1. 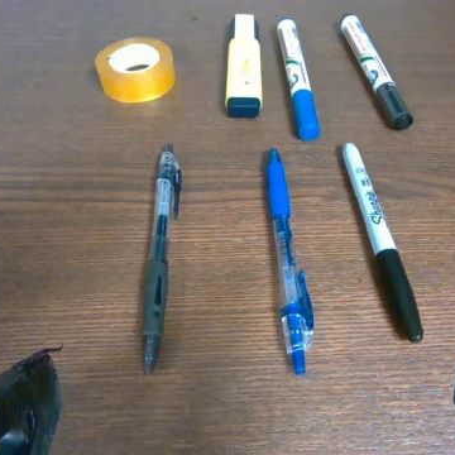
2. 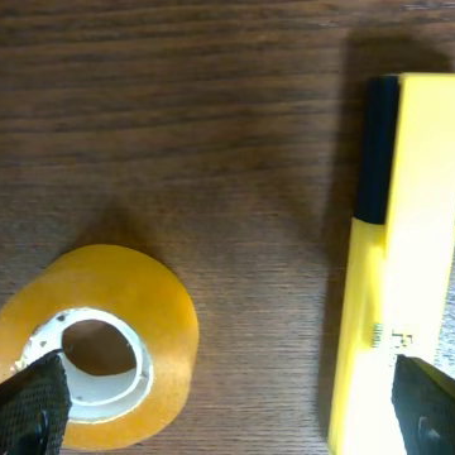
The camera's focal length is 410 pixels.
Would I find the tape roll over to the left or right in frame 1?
left
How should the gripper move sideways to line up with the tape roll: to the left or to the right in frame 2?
left
